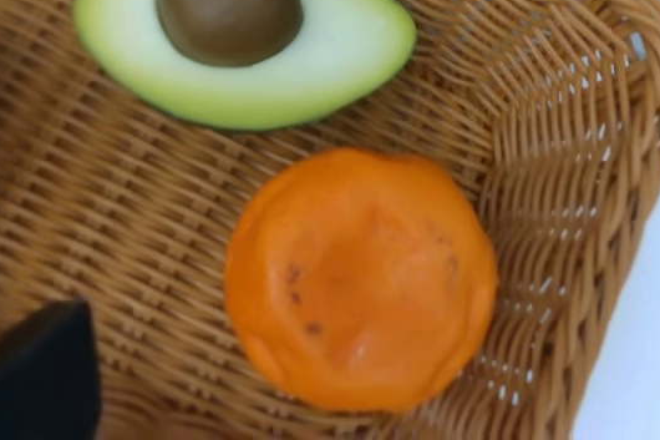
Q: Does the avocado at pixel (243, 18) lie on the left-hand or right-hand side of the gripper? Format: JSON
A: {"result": "left"}
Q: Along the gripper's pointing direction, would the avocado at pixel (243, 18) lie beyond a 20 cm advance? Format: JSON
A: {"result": false}
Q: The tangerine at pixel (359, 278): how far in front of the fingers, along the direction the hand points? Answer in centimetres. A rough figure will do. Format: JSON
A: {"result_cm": 6}
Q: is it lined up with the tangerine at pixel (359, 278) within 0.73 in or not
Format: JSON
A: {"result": false}
